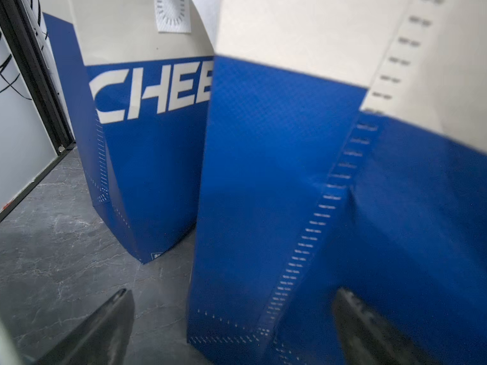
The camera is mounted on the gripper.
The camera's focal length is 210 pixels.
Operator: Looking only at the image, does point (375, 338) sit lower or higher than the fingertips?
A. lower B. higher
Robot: A.
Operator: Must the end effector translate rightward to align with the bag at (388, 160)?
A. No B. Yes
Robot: B.
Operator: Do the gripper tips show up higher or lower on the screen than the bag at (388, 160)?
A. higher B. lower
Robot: B.
